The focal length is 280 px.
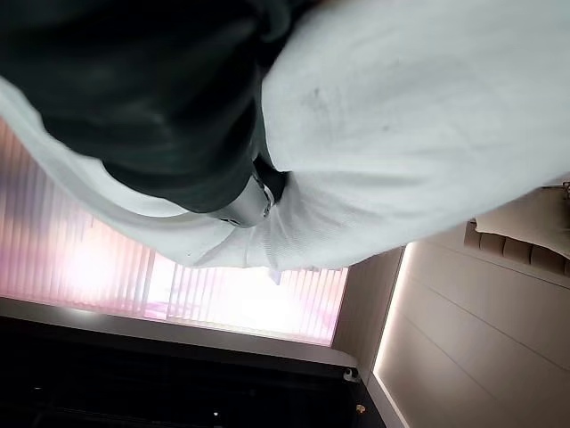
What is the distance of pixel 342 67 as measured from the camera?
0.268 feet

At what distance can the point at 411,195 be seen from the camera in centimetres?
9.8

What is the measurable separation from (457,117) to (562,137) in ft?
0.119

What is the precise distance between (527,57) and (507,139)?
0.023 meters

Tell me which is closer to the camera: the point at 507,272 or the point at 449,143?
the point at 449,143

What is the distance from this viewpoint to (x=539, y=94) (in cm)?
7.9

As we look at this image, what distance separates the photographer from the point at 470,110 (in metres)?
0.082

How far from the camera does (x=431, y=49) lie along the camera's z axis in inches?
2.94

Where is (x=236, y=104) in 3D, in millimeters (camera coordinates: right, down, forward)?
(-10, -34, 77)

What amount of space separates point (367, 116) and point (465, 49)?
0.093ft

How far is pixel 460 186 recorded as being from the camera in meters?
0.097

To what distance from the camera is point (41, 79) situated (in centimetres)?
6.0

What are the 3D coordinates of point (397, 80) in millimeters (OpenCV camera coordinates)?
(36, -42, 81)

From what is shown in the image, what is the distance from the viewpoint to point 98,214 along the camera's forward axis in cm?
14.0

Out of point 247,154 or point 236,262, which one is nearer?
point 247,154

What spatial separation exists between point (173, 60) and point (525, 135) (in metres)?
0.103

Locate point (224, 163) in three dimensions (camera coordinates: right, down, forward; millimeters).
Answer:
(-15, -20, 90)

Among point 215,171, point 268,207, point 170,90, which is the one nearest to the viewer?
point 170,90

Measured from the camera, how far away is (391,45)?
7.6cm

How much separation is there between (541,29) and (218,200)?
102 millimetres

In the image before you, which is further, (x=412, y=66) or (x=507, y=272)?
(x=507, y=272)

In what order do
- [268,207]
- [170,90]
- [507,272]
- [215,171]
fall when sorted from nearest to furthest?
[170,90] → [215,171] → [268,207] → [507,272]
